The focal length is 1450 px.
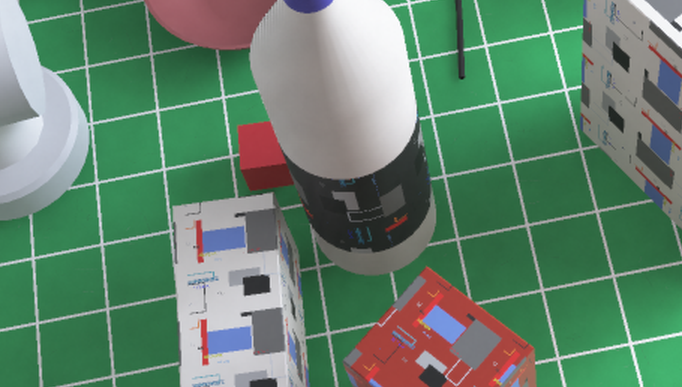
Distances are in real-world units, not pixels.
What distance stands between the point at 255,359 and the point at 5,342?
8.90 inches

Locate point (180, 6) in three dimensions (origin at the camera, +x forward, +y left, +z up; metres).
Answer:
(1.107, 0.121, 0.141)

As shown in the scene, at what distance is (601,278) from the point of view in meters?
0.983

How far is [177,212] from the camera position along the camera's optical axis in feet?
3.073

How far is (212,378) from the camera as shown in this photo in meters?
0.886

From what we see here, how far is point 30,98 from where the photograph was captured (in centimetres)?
96.6

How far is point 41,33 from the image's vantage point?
3.704 feet

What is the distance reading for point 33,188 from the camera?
103.5 cm

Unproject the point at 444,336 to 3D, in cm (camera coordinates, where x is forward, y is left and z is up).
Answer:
(77.5, -5.5, -7.7)

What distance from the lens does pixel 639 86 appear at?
2.923 ft

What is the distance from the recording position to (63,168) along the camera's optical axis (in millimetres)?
1045

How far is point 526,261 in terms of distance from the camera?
3.266 feet

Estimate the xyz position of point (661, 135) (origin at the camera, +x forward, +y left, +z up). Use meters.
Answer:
(0.911, -0.204, 0.037)
